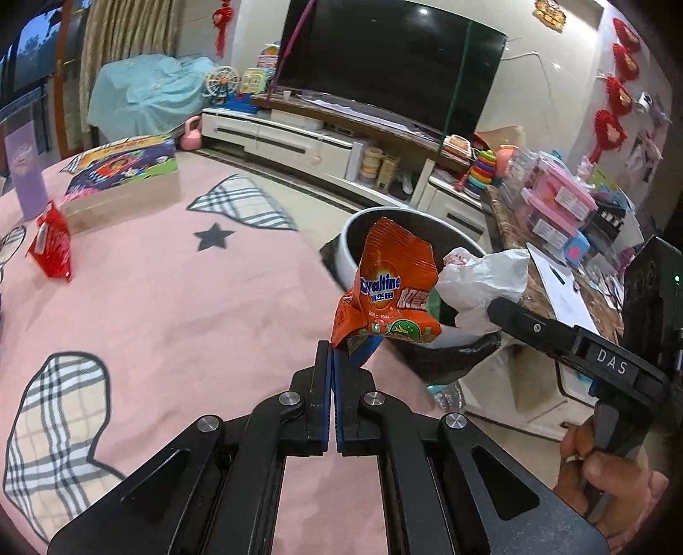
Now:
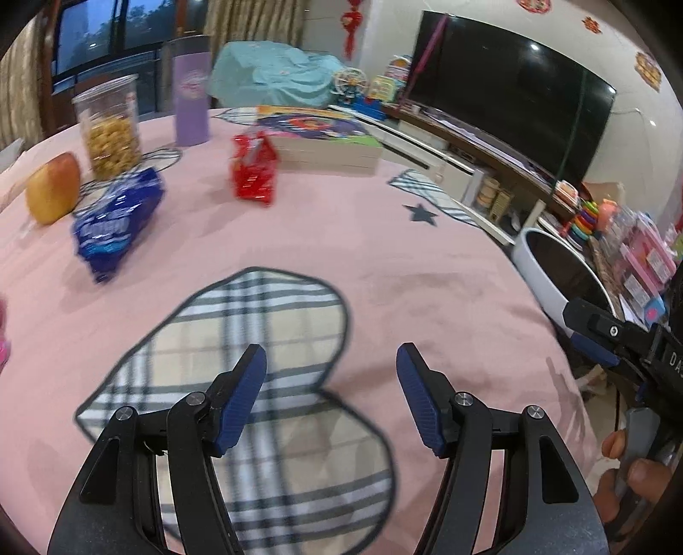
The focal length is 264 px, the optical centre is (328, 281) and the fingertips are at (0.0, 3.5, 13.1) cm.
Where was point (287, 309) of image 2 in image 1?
[73, 390]
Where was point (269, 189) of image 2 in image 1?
[68, 263]
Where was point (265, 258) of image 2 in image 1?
[59, 343]
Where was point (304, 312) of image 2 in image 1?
[81, 392]
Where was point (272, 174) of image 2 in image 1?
[67, 248]
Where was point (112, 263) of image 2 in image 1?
out of view
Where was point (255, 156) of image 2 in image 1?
[43, 239]
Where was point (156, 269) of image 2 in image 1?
[9, 366]
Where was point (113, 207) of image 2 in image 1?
out of view
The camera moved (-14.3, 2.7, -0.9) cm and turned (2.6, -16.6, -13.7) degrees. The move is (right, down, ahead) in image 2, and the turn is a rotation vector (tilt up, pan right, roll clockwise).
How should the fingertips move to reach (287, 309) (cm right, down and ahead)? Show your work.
Match in image 1: (73, 390)
Lens distortion: too large to triangulate
Depth ≈ 17.3 cm
Right of the camera = (x - centre x) · depth / focal length = (287 - 328) · 17.3 / 264 = -2.7 cm
Down from the camera = (y - centre y) · depth / focal length = (309 - 281) · 17.3 / 264 = 1.8 cm
Offset = (right, down, depth) - fingertips = (-2.7, 1.8, 17.3) - (0.0, 3.5, 13.1) = (-2.7, -1.7, 4.2) cm
Is that point where the fingertips would close? no
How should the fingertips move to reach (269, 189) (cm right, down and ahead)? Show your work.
Match in image 1: (68, 263)
Lens distortion: too large to triangulate
Depth ≈ 24.9 cm
Right of the camera ≈ -5.9 cm
Down from the camera ≈ -9.1 cm
Offset = (right, down, depth) - fingertips = (-5.9, -9.1, 24.9) - (0.0, 3.5, 13.1) = (-5.9, -12.6, 11.8) cm
Is that point where the fingertips would close? no
